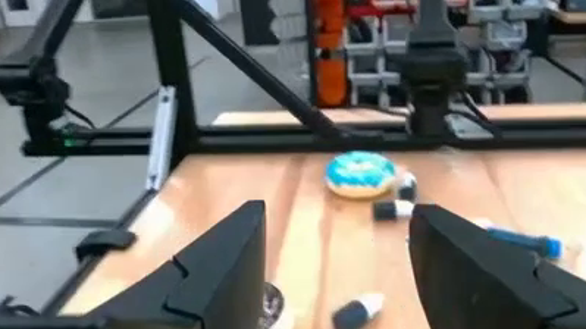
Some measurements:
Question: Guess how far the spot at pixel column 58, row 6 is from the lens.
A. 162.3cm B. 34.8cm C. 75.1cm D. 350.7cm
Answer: C.

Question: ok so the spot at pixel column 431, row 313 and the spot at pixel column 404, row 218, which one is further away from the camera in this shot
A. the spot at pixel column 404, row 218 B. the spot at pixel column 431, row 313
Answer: A.

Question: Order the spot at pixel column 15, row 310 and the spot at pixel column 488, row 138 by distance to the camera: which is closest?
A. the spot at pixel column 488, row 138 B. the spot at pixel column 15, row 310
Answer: B.

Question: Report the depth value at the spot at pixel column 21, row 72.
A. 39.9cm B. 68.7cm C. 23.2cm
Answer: B.

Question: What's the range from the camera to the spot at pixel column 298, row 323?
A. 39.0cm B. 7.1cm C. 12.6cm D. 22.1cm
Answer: A.

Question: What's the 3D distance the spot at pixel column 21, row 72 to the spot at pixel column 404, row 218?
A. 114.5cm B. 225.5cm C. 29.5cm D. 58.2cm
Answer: D.

